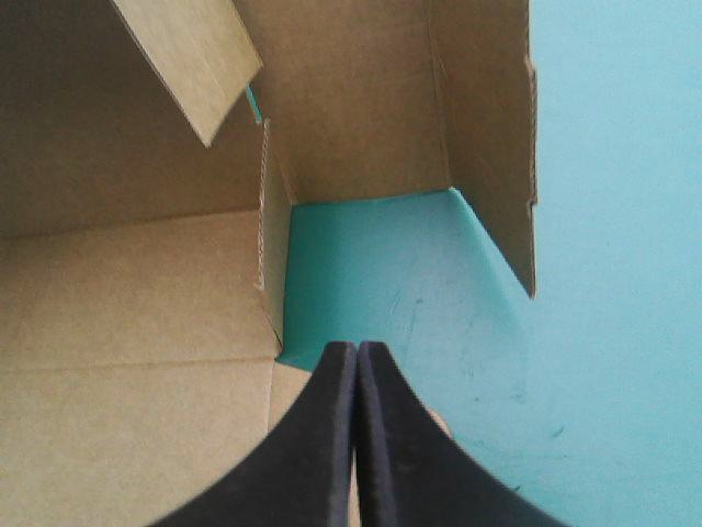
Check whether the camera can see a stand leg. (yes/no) no
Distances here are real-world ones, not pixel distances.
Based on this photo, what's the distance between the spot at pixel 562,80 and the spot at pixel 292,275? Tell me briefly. I get 20.8 cm.
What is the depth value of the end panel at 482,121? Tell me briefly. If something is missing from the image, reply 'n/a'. The end panel at 482,121 sits about 24.6 cm away.
